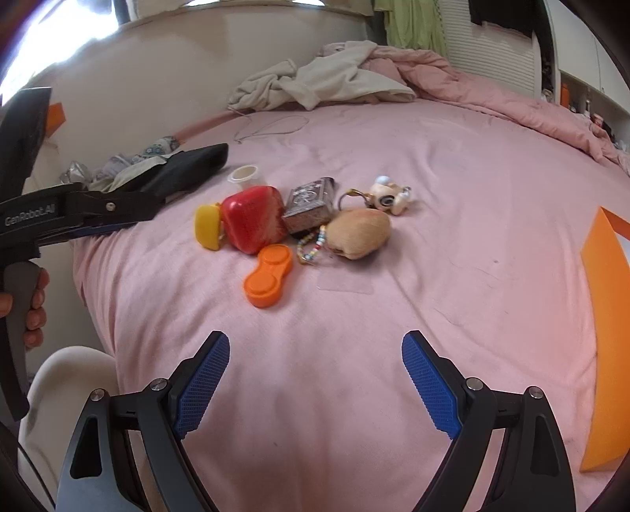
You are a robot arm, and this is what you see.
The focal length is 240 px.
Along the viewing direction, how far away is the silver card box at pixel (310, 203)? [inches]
The depth is 8.0 inches.
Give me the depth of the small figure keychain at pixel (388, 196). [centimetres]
The depth is 21.9 centimetres.
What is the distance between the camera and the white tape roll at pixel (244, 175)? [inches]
Roughly 10.9 inches.
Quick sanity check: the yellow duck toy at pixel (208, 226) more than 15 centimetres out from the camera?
yes
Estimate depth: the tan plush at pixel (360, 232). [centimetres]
The depth is 17.7 centimetres.
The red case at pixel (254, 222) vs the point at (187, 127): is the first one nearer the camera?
yes
